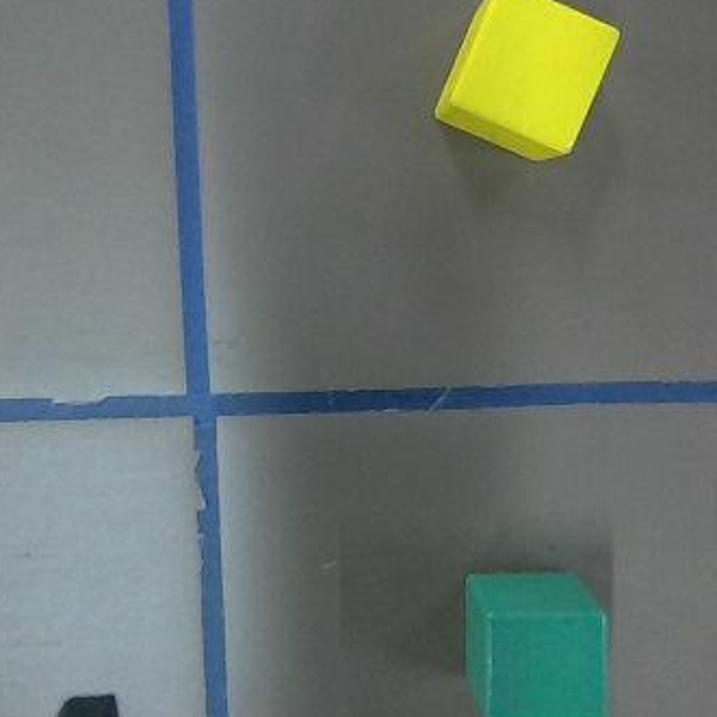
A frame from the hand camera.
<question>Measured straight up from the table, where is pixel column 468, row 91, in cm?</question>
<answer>5.0</answer>
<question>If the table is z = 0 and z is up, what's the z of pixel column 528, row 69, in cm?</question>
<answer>5.1</answer>
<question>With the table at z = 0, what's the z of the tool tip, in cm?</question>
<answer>27.5</answer>
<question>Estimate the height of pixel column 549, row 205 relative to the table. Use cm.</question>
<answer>0.0</answer>
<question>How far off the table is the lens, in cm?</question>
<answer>42.6</answer>
